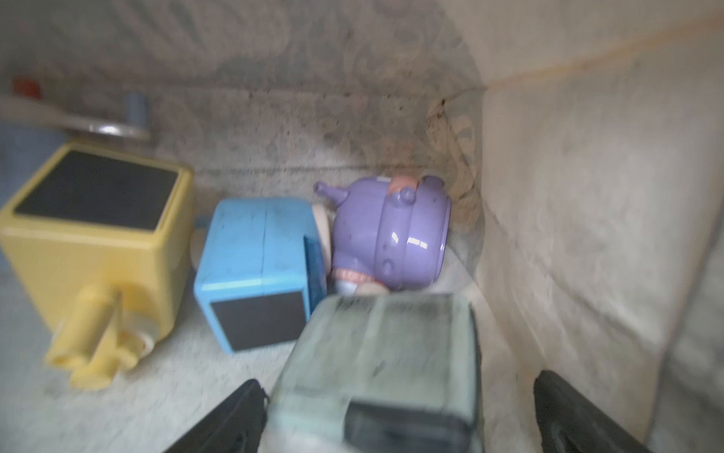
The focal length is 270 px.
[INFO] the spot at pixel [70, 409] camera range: 0.127 m
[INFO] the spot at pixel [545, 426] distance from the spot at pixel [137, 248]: 0.162 m
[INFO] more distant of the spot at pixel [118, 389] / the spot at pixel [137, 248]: the spot at pixel [118, 389]
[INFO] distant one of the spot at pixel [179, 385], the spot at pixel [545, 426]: the spot at pixel [179, 385]
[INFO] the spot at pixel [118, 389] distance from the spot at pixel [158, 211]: 0.088 m
